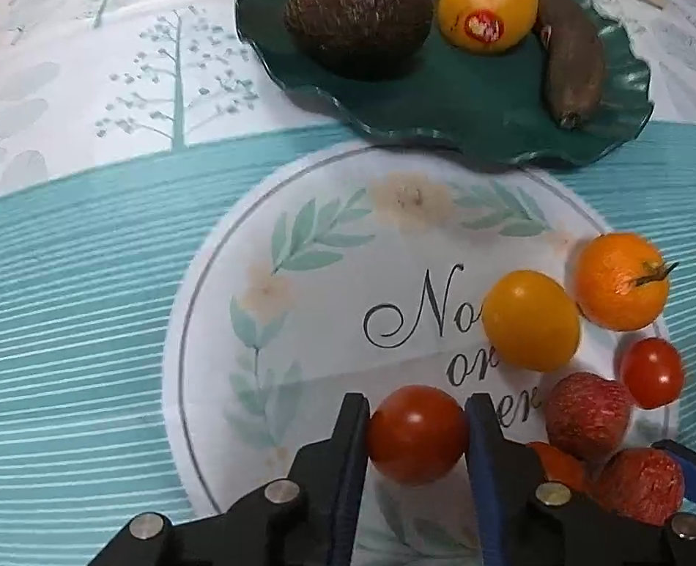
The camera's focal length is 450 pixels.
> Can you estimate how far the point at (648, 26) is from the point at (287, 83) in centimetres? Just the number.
34.4
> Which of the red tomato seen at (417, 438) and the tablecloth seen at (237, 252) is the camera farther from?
tablecloth
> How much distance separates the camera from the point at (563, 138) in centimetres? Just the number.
18.9
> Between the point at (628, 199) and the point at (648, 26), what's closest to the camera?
point at (628, 199)
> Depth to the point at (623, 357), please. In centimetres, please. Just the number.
14.8
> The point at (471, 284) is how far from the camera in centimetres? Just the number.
16.7
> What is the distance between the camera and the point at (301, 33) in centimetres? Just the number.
18.0
